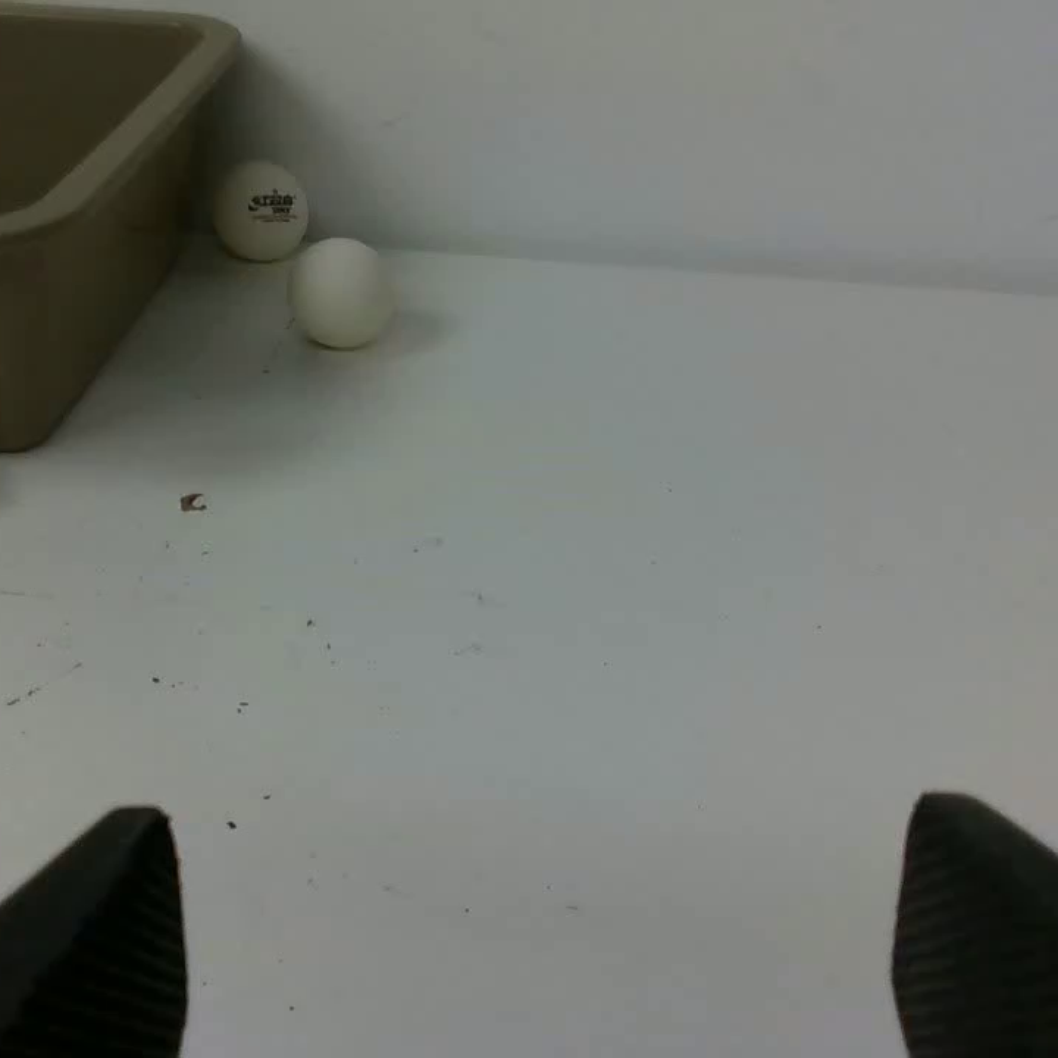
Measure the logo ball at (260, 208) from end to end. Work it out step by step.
Physical size ≈ 4.0 cm
Edge pixels: (260, 162), (260, 262)
Apparent size = 262 - 162 = 100 px
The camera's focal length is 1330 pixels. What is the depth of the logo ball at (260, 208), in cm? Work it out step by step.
Distance = focal length × physical size / apparent size = 1330 × 4.0 / 100 = 53.2 cm
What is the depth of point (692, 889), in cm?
30.6
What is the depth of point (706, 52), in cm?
53.9
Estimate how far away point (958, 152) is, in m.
0.554
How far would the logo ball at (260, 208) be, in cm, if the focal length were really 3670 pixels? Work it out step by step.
Distance = focal length × physical size / apparent size = 3670 × 4.0 / 100 = 146.8 cm
